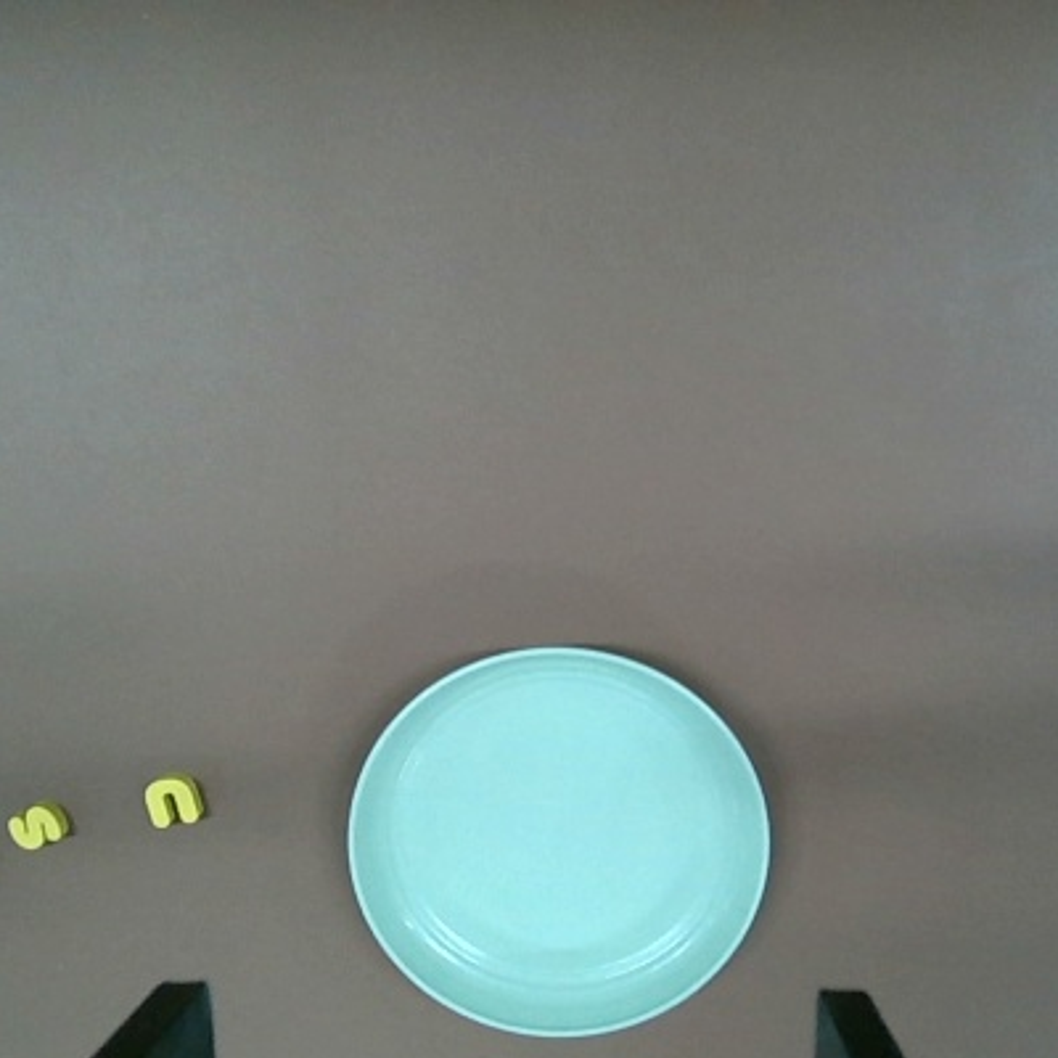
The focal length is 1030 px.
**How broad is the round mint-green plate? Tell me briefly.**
Maybe 19.8 centimetres.

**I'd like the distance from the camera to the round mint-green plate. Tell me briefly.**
Looks like 50.1 centimetres.

